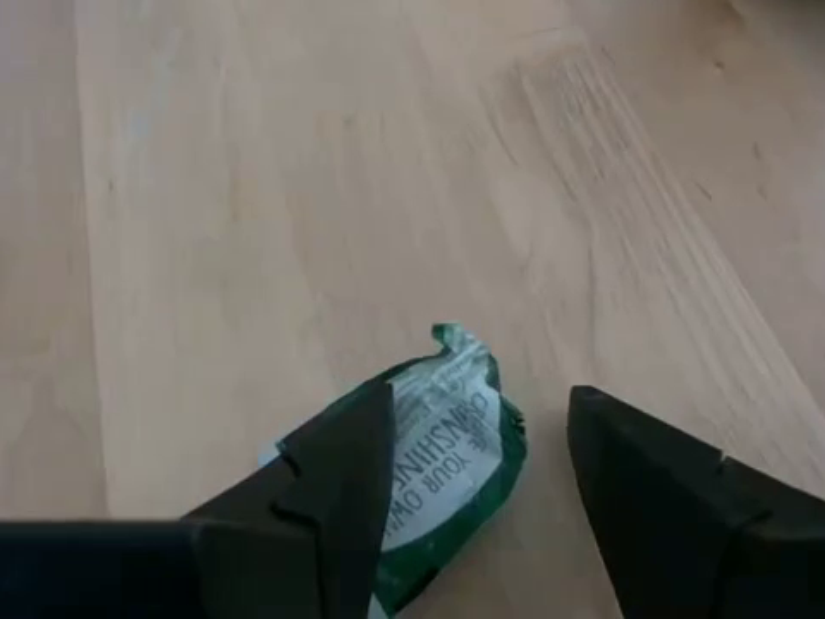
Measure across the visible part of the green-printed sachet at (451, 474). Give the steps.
Real size ≈ 4.4 cm
Edges: (450, 557), (454, 323)
Size in pixels = √((454 - 450)² + (557 - 323)²) = 234 px
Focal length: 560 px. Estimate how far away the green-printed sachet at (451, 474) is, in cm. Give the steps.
Depth = focal length × real size / size in pixels = 560 × 4.4 / 234 = 10.5 cm
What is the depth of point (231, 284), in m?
0.121
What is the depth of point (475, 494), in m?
0.094
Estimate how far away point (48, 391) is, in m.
0.111
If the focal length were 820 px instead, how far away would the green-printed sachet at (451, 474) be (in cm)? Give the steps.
Depth = focal length × real size / size in pixels = 820 × 4.4 / 234 = 15.4 cm
